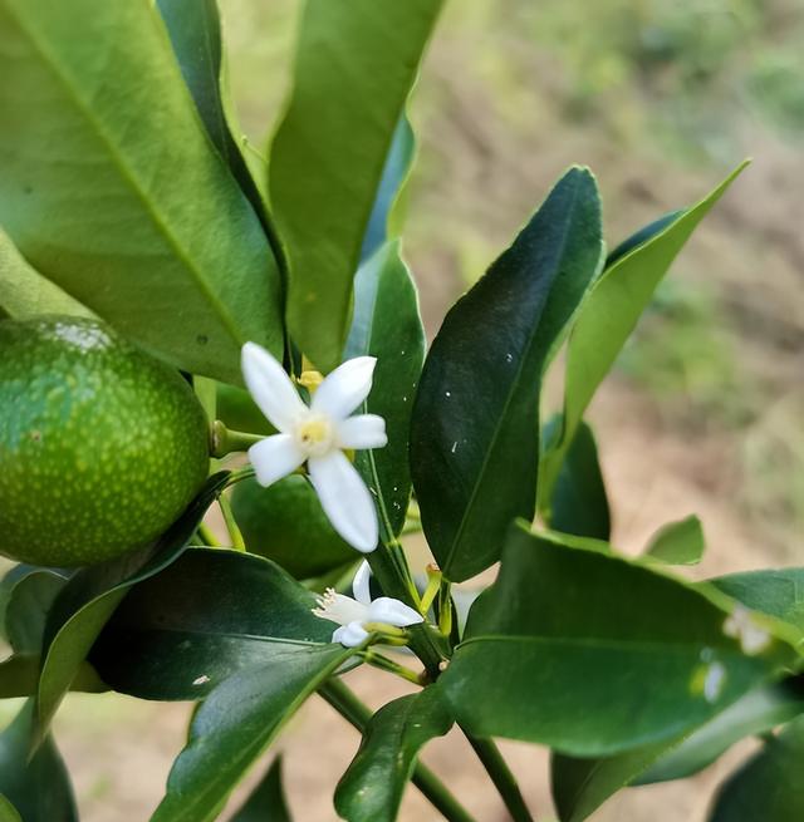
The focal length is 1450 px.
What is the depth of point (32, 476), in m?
0.154
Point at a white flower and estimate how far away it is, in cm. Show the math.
Position in the image: (318, 438)
Edge pixels: (253, 343), (373, 549)
Size in the image = sqrt((373 - 253)**2 + (549 - 343)**2) = 238 px
Real size ~ 2.5 cm
Depth = focal length * real size / size in the image = 1450 * 2.5 / 238 = 15.2 cm
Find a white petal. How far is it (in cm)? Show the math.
Position in the image: (344, 500)
Edge pixels: (323, 456), (371, 550)
Size in the image = sqrt((371 - 323)**2 + (550 - 456)**2) = 106 px
Real size ~ 1.1 cm
Depth = focal length * real size / size in the image = 1450 * 1.1 / 106 = 15.0 cm
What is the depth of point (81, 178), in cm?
14.9
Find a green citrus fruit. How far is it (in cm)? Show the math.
Position in the image: (289, 526)
Edge pixels: (235, 486), (341, 565)
Size in the image = sqrt((341 - 235)**2 + (565 - 486)**2) = 132 px
Real size ~ 1.8 cm
Depth = focal length * real size / size in the image = 1450 * 1.8 / 132 = 19.8 cm
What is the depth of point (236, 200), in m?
0.160
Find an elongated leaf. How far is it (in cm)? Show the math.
Position in the image: (498, 379)
Edge pixels: (441, 567), (573, 168)
Size in the image = sqrt((573 - 441)**2 + (567 - 168)**2) = 420 px
Real size ~ 4.7 cm
Depth = focal length * real size / size in the image = 1450 * 4.7 / 420 = 16.2 cm
